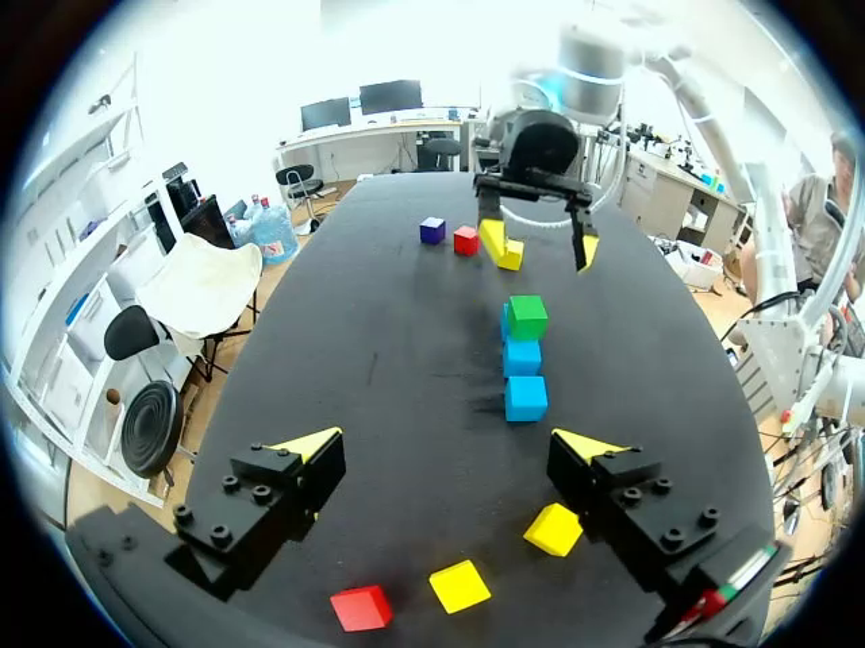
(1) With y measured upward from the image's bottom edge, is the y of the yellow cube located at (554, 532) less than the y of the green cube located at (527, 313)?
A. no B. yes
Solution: B
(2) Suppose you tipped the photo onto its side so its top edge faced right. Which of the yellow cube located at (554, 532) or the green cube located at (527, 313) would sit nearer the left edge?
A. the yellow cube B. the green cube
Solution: A
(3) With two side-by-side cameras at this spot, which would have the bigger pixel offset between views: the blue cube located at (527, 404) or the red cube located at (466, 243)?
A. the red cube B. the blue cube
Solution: B
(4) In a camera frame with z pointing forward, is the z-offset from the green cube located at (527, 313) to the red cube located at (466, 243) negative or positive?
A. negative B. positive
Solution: B
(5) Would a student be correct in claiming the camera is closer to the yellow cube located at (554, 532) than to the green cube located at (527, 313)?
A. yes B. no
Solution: A
